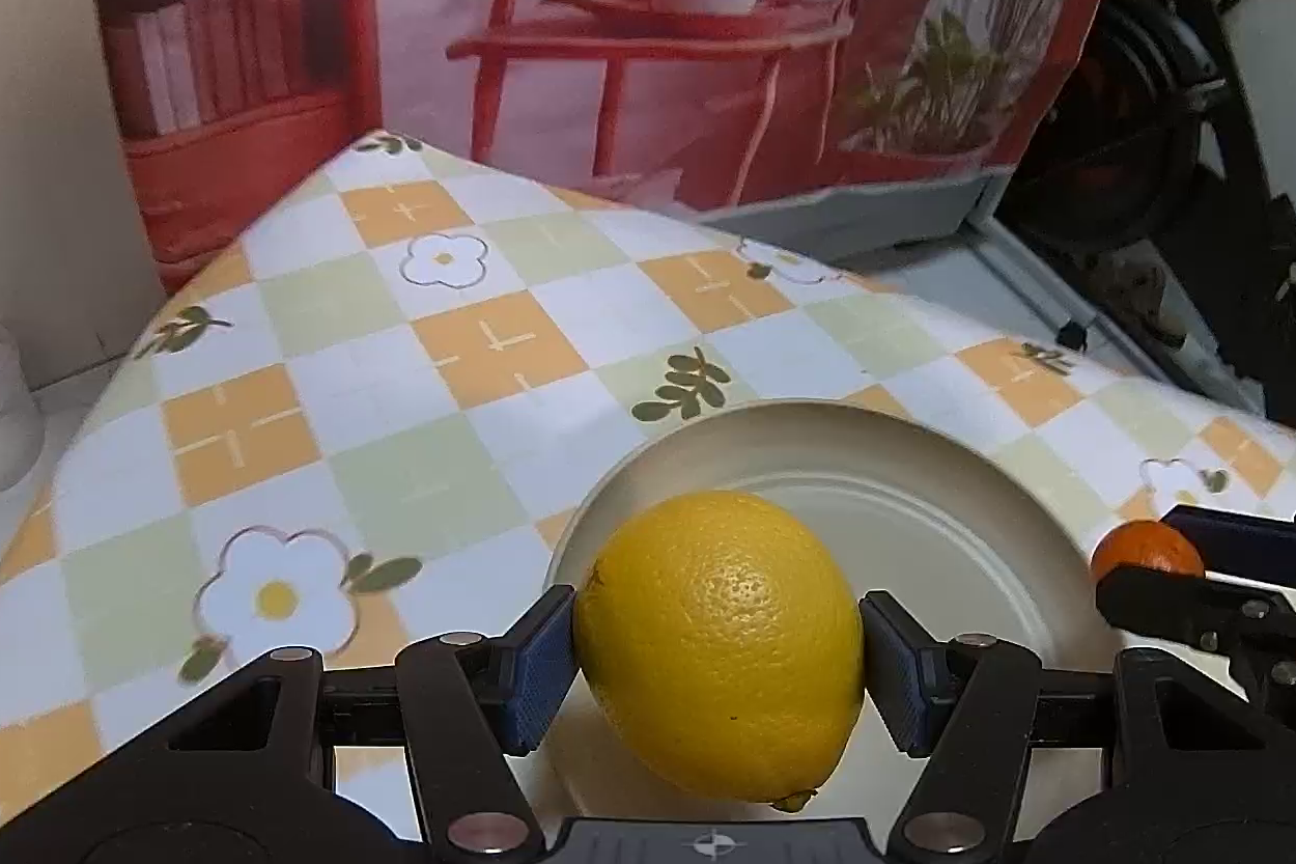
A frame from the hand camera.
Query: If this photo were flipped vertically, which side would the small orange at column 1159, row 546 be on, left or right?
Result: right
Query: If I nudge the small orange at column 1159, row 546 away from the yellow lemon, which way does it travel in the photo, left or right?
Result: right
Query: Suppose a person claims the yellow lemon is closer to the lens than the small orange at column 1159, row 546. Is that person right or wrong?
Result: right
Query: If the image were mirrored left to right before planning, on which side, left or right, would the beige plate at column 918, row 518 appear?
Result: left
